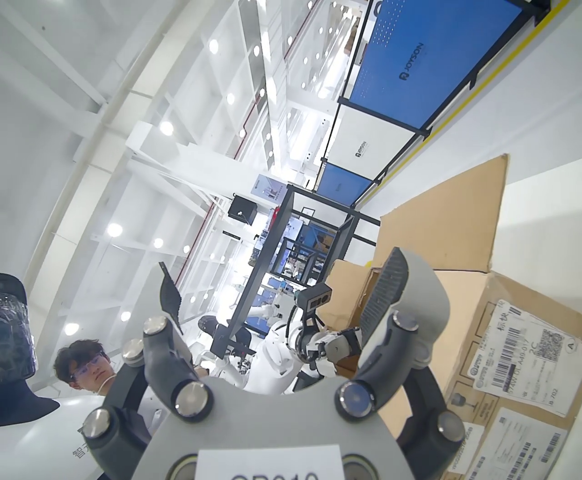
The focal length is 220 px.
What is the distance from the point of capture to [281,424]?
0.054 meters

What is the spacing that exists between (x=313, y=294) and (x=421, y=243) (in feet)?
0.672

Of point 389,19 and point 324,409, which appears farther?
point 389,19

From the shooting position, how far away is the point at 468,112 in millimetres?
1795

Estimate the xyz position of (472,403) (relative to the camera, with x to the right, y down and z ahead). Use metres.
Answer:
(0.170, 0.148, 0.181)

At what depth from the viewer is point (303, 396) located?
6.0cm

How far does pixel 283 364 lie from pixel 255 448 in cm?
48.0

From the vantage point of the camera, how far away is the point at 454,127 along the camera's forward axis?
6.440 ft

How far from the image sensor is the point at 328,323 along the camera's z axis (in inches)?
19.90

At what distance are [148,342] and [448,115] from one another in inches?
120.63

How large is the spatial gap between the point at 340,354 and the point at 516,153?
158.3 cm

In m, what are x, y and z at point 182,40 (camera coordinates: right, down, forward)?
(-1.459, -2.837, 2.953)

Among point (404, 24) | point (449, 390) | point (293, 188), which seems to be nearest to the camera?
point (449, 390)

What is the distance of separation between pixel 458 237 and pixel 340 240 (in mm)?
872

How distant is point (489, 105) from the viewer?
1.528 m

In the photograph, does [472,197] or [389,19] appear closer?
[472,197]

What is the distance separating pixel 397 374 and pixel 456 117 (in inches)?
110.48

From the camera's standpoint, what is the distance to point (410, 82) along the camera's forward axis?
2.110m

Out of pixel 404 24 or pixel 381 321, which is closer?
pixel 381 321

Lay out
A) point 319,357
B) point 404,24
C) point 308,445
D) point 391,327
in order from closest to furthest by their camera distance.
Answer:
point 308,445
point 391,327
point 319,357
point 404,24

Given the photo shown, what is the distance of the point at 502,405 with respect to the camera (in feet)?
0.588

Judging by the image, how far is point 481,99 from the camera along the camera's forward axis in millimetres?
1657

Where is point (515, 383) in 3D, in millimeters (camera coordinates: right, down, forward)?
(214, 134, 180)
